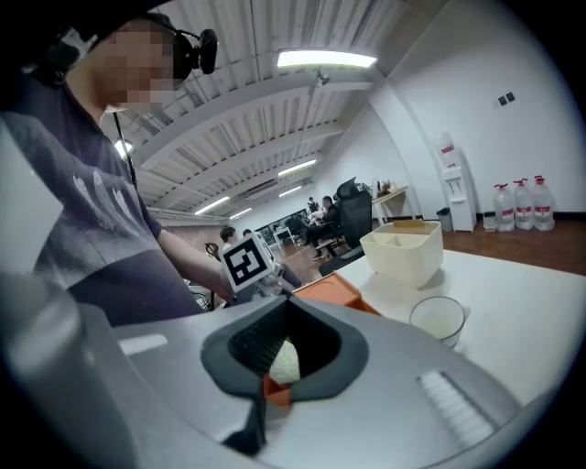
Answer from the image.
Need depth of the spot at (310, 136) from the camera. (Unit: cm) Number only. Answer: 301.1
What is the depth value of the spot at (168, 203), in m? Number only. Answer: 3.017
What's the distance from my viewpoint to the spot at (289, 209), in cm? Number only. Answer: 463.9
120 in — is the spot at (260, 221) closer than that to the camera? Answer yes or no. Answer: no
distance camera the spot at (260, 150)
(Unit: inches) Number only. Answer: 119.9
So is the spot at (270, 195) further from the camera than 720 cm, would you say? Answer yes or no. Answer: no
